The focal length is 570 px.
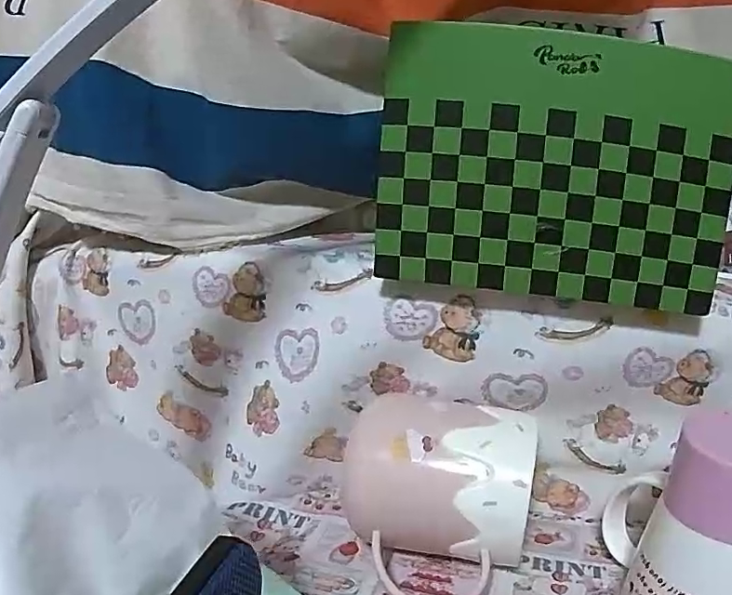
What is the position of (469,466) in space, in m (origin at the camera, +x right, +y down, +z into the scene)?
(0.046, 0.077, 0.249)

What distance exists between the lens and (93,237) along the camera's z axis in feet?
1.253

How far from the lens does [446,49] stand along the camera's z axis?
250mm

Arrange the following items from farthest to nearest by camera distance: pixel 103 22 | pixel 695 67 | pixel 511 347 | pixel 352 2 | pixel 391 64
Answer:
pixel 352 2
pixel 511 347
pixel 391 64
pixel 695 67
pixel 103 22

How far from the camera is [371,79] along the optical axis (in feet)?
1.134

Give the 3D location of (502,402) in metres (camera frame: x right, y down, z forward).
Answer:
(0.074, 0.057, 0.303)

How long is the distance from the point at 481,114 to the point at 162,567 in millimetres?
226

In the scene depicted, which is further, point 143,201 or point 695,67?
point 143,201

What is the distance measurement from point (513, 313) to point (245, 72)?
0.710 feet

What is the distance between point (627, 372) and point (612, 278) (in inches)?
2.30

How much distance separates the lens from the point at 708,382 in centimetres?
26.9

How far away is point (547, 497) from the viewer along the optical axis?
31.5 centimetres

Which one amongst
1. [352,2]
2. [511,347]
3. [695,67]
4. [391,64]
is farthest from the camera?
[352,2]

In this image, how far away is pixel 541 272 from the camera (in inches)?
10.47

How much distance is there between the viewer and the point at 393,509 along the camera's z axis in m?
0.255

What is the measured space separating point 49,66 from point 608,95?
9.18 inches

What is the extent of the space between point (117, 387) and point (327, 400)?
0.179 metres

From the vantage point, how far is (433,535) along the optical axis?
0.252 m

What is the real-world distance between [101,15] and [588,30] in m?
0.313

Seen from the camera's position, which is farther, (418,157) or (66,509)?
(418,157)

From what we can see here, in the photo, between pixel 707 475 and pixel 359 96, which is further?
pixel 359 96

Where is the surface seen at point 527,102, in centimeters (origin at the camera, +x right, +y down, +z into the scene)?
(7.0, -9.1, 24.6)

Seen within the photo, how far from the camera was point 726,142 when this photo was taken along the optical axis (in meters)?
0.221
